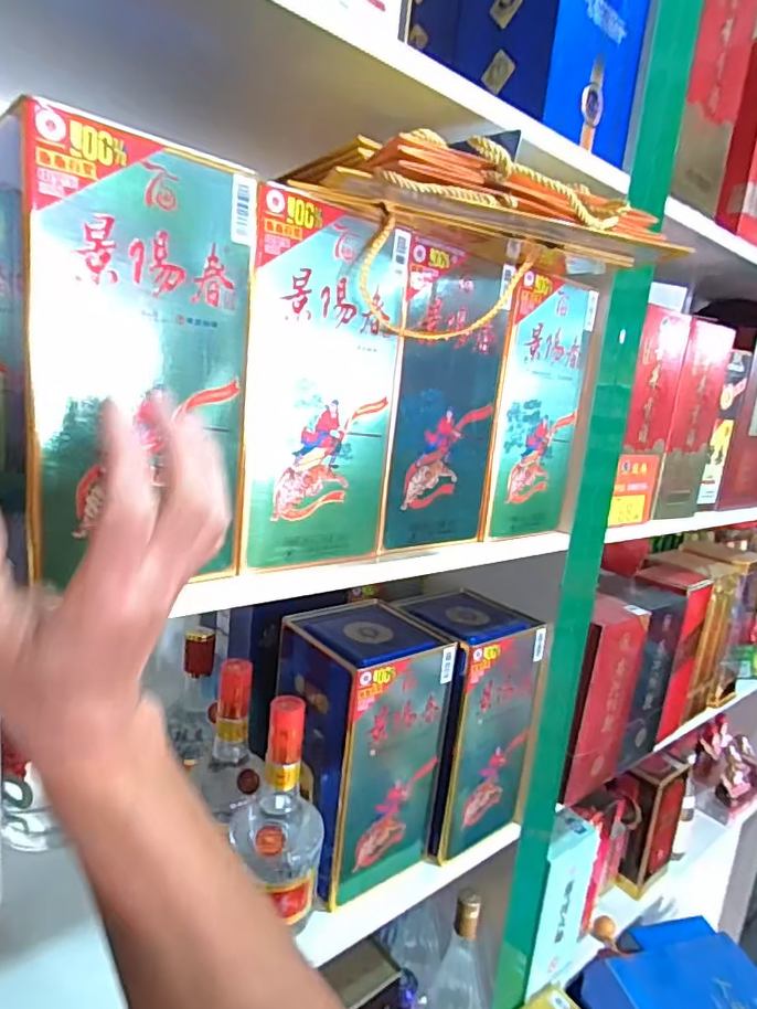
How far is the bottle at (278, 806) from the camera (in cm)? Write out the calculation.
Edge pixels: (292, 696), (292, 930)
True size ≈ 23.6 cm
Size in pixels = 930 − 696 = 234 px
Focal length ≈ 620 px
Depth = focal length × true size / size in pixels = 620 × 23.6 / 234 = 62.5 cm
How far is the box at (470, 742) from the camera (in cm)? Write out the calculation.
Edge pixels: (454, 591), (486, 837)
True size ≈ 31.5 cm
Size in pixels = √((486 − 454)² + (837 − 591)²) = 248 px
Depth = focal length × true size / size in pixels = 620 × 31.5 / 248 = 78.8 cm
